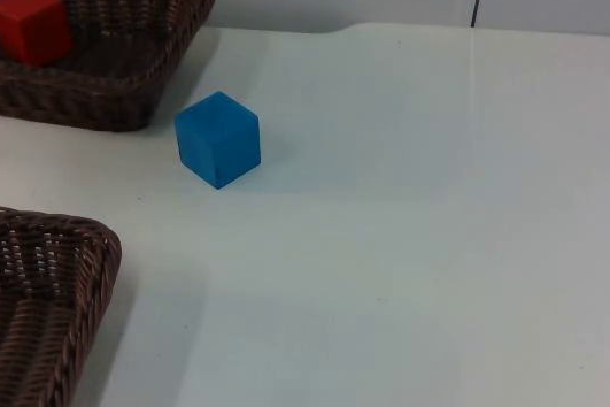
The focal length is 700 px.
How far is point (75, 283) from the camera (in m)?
0.473
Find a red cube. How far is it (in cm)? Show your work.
Pixel: (31, 23)
Opposite edges: (0, 42), (67, 11)
Apparent size = sqrt((67 - 0)**2 + (42 - 11)**2) = 74 px
Real size ~ 6.9 cm
Depth = focal length * real size / apparent size = 700 * 6.9 / 74 = 65.3 cm
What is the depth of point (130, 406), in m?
0.441
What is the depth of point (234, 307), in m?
0.492
